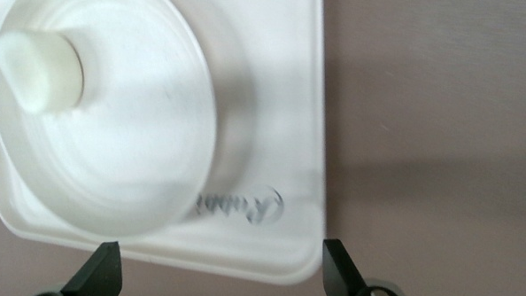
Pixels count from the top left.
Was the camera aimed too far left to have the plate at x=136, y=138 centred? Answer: no
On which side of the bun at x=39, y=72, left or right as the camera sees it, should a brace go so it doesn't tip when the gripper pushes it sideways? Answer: left
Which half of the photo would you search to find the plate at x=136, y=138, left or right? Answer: left
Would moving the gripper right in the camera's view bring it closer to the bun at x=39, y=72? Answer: no
